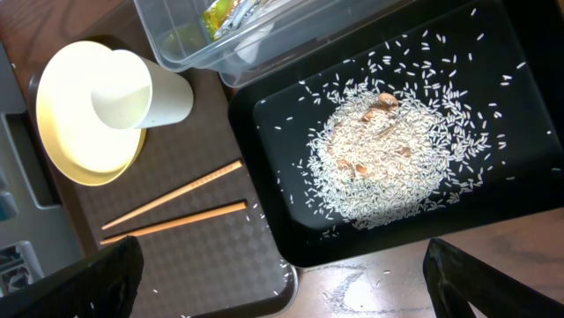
* **Gripper-view vertical move to the black tray @ (522, 26):** up
* **the black tray @ (522, 26) side-to-side offset relative to the gripper (m; count right as positive):** 0.198
* **remaining stroke from the fingertips to the black tray @ (522, 26) (m):** 0.186
